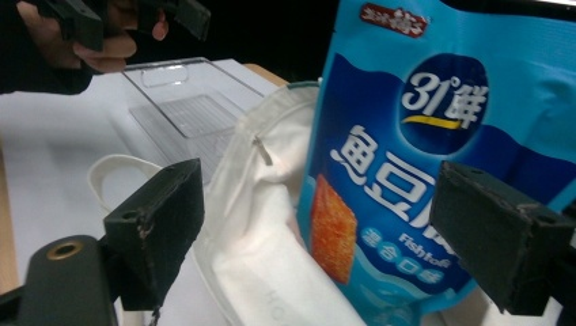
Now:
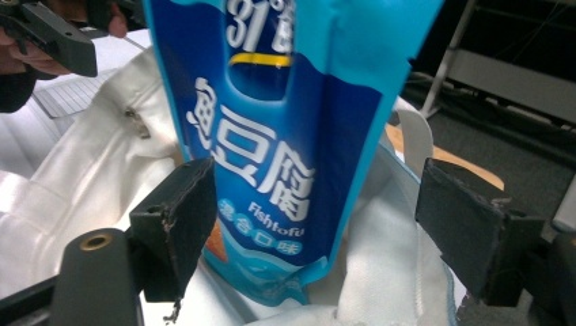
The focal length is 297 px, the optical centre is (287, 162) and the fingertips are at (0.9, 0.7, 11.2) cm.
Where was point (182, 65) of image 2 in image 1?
[342, 114]
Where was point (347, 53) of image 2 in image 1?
[550, 135]
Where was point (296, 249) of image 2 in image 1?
[437, 278]
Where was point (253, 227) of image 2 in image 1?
[400, 255]
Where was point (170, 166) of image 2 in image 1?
[285, 192]
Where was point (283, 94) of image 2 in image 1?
[452, 151]
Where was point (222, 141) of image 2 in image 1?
[380, 180]
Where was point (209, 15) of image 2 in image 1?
[389, 82]
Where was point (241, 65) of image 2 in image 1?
[415, 124]
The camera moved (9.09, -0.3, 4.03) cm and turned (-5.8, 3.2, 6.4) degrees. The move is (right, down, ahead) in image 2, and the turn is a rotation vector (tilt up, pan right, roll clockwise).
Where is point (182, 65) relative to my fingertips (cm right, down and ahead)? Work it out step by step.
In image 1: (342, 114)
Lens distortion: small
With the camera's turn undone = (342, 114) rotated by (5.8, -3.2, -6.4) degrees = (319, 78)
Shift in x = 319 - 182 = 137 px
Pixels from centre = 319 - 287 = 32 px
Depth = (focal length * move right - pixels from centre * move ahead) / shift = (297 * 9.09 - 32 * 4.03) / 137 = (2699.73 - 128.96) / 137 = 2570.77 / 137 = 18.8 cm
Right of the camera = (x - centre x) * depth / focal length = (182 - 287) * 18.8 / 297 = -6.6 cm
Down from the camera = (y - centre y) * depth / focal length = (65 - 162) * 18.8 / 297 = -6.1 cm
From the fingertips = (right, down, depth) - fingertips = (-6.6, -6.1, 18.8) - (0.9, 0.7, 11.2) = (-7.5, -6.8, 7.6) cm
If I closed now, would that point be between the fingertips? no
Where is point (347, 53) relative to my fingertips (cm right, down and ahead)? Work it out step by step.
In image 1: (550, 135)
Lens distortion: small
With the camera's turn undone = (550, 135) rotated by (5.8, -3.2, -6.4) degrees = (520, 79)
Shift in x = 520 - 347 = 173 px
Pixels from centre = 520 - 287 = 233 px
Depth = (focal length * move right - pixels from centre * move ahead) / shift = (297 * 9.09 - 233 * 4.03) / 173 = (2699.73 - 938.99) / 173 = 1760.74 / 173 = 10.2 cm
Right of the camera = (x - centre x) * depth / focal length = (347 - 287) * 10.2 / 297 = 2.1 cm
Down from the camera = (y - centre y) * depth / focal length = (53 - 162) * 10.2 / 297 = -3.7 cm
From the fingertips = (right, down, depth) - fingertips = (2.1, -3.7, 10.2) - (0.9, 0.7, 11.2) = (1.2, -4.4, -1.0) cm
If I closed now, would that point be between the fingertips? no
